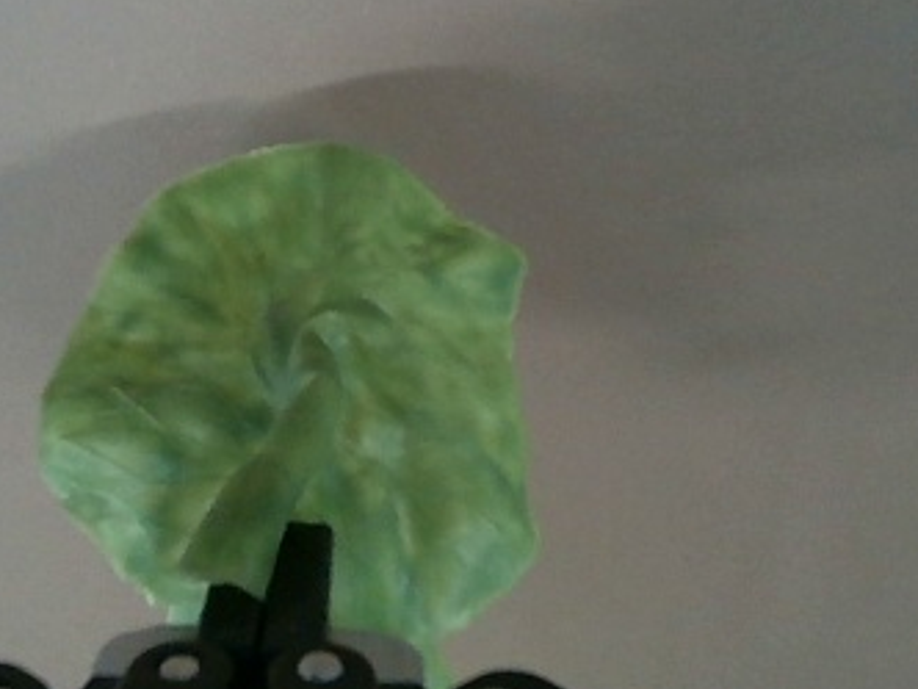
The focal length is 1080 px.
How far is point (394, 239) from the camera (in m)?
0.202
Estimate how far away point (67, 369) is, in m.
0.182
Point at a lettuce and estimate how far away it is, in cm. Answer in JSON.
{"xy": [291, 377], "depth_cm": 17.8}
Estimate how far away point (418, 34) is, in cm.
26.3
